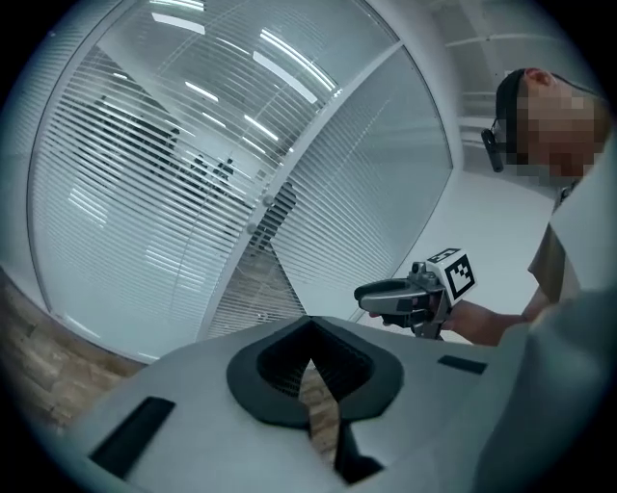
Q1. camera to the spot at pixel (306, 174) longer than camera to the spot at pixel (196, 138)? Return a boolean.
A1. true

Q2. Report the depth value at the spot at pixel (236, 202).
A2. 491 millimetres

Q3. What's the 3D distance the spot at pixel (292, 268) to the spot at pixel (306, 174)?
A3. 438 millimetres

Q4. depth of the spot at pixel (352, 114)
A4. 534 millimetres

Q5. How far does the camera sit from the spot at pixel (261, 248)?
A5. 603 millimetres

Q6. Tell me how far into the scene the spot at pixel (292, 268) sits, measured from the camera.
A6. 714 millimetres

